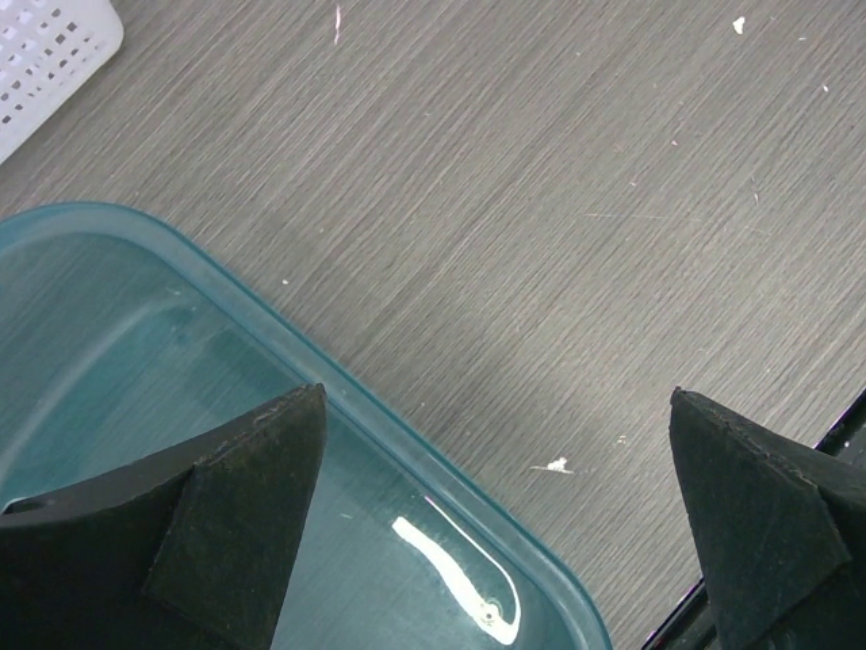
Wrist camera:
<question>Distance the end effector must still advance to draw level with the container at column 110, row 345?
(A) 8.3 centimeters (B) 3.6 centimeters (C) 5.5 centimeters (D) 12.7 centimeters</question>
<answer>(D)</answer>
<question>Distance the end effector must still advance to draw level with the white basket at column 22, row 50?
(A) 36.3 centimeters (B) 22.0 centimeters (C) 60.0 centimeters</question>
<answer>(B)</answer>
<question>Tell me the sideways distance I'd have to cover to line up with the container at column 110, row 345.
(A) right 22.7 centimeters (B) left 22.7 centimeters</question>
<answer>(B)</answer>
<question>lateral delta fingertips to the white basket
(A) right 24.7 centimeters (B) left 24.7 centimeters</question>
<answer>(B)</answer>
